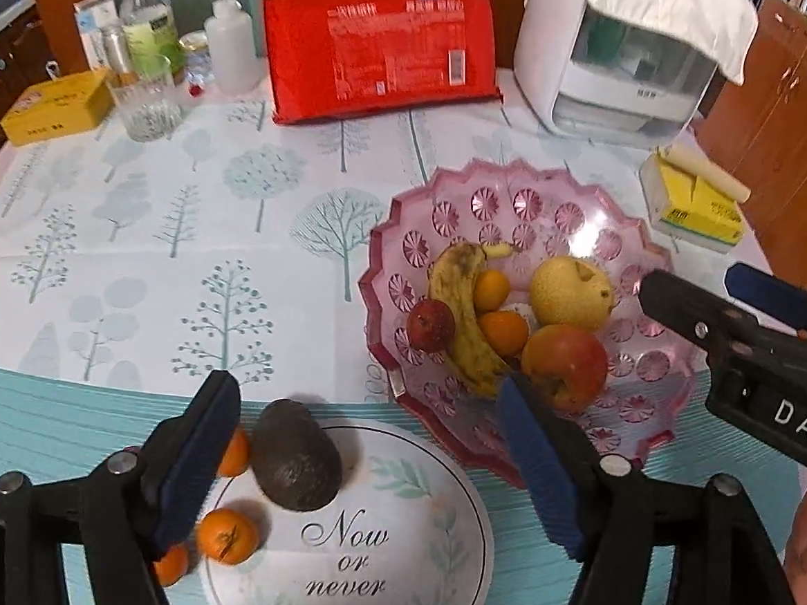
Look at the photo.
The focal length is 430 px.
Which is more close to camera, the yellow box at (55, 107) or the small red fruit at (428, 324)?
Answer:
small red fruit
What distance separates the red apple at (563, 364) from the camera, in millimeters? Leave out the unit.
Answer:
261
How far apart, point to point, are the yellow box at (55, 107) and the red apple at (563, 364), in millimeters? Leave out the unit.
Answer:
661
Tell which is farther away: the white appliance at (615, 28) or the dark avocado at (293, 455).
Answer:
white appliance
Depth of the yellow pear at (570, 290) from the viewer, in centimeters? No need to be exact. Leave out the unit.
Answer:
29
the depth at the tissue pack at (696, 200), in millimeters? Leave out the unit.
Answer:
374
